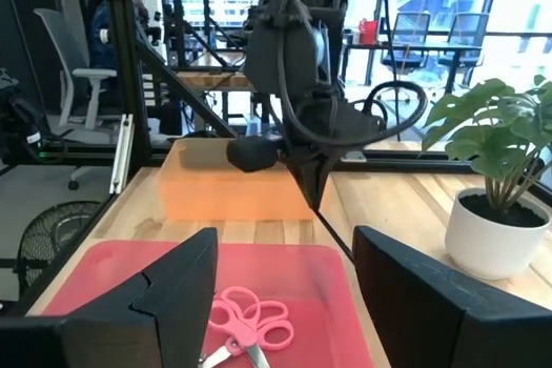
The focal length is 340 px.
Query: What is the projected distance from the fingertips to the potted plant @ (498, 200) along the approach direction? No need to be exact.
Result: 261 millimetres
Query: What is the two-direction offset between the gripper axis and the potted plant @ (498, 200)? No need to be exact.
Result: right by 261 millimetres, then down by 95 millimetres
